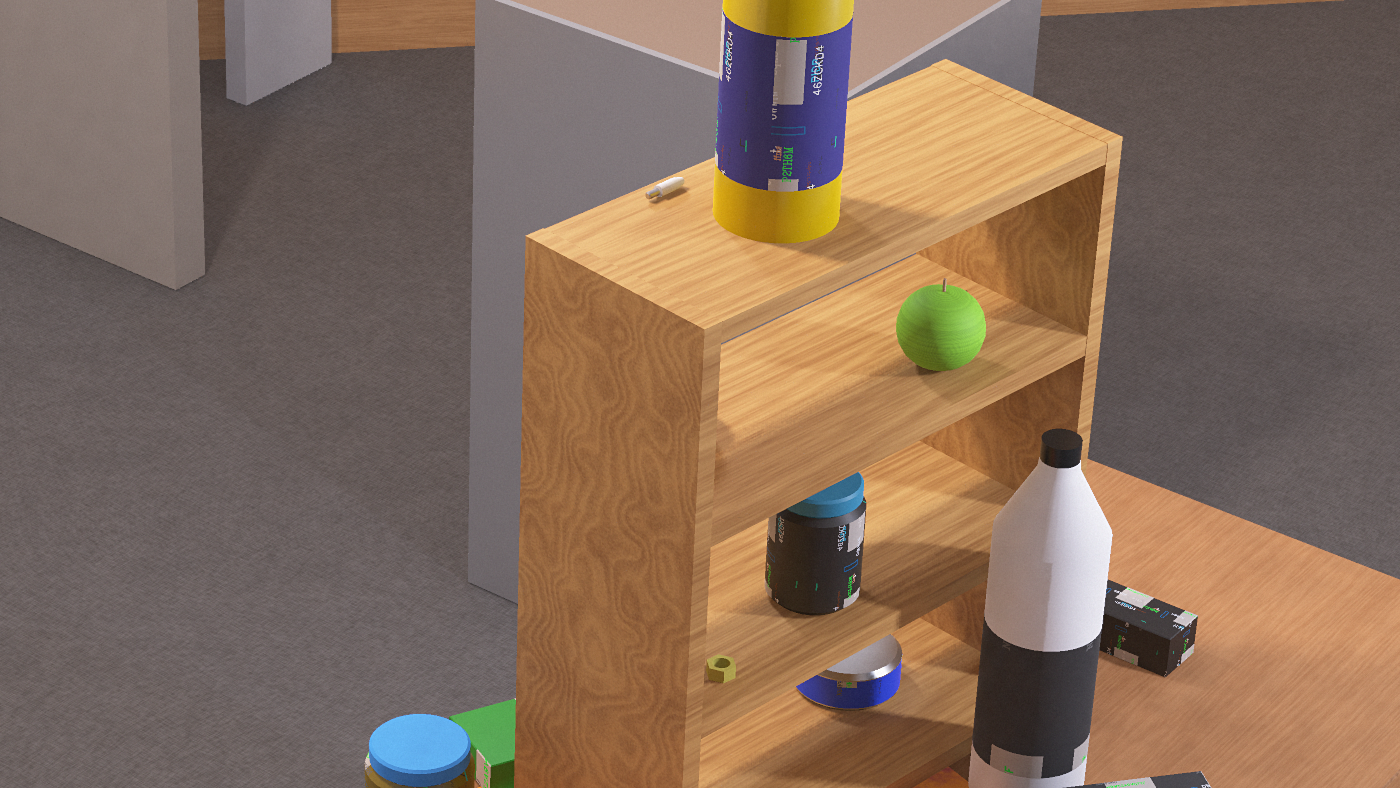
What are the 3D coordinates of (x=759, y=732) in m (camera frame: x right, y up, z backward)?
(0.046, -0.261, -2.926)

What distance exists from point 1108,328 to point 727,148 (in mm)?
2682

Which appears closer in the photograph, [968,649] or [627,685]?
[627,685]

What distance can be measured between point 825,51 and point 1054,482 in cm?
40.4

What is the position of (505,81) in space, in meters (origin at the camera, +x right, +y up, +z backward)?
(-0.216, 0.348, -4.222)

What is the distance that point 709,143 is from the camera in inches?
160.61

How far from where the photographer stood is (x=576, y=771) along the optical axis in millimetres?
2760

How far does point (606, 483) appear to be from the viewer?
8.590 feet

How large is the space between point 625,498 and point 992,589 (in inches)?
13.23

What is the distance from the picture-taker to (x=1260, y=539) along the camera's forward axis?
10.604ft

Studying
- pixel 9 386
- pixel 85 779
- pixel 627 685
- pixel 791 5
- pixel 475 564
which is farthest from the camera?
pixel 9 386

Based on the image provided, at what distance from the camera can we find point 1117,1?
6100 millimetres

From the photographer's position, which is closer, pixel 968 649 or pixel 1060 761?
pixel 1060 761

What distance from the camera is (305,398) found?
4954 mm

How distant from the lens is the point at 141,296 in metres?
5.171

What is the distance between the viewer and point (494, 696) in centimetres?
439.1

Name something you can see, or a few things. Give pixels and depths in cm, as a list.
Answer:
- jar (419, 754): 271.6 cm
- bottle (1041, 627): 278.1 cm

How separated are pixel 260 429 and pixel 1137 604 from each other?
80.21 inches
